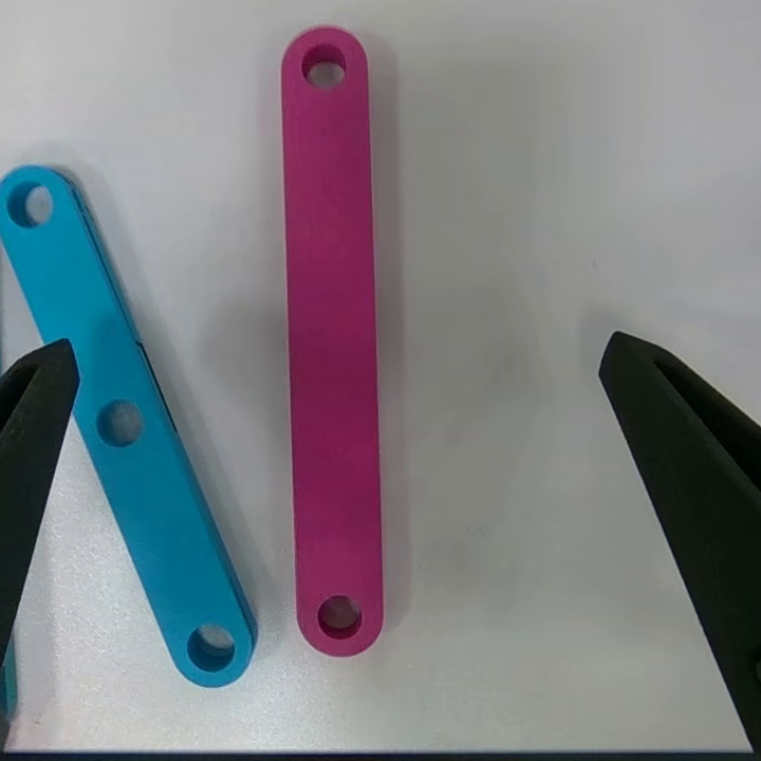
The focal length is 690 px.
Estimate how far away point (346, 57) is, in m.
0.138
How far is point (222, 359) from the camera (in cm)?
14.8
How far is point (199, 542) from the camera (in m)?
0.142
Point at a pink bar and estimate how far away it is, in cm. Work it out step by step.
Position in the image: (326, 114)
Edge pixels: (289, 343), (375, 340)
Apparent span = sqrt((375 - 289)^2 + (343 - 340)^2) = 86 px
Real span ≈ 1.7 cm
Depth = focal length * real span / apparent span = 690 * 1.7 / 86 = 13.6 cm
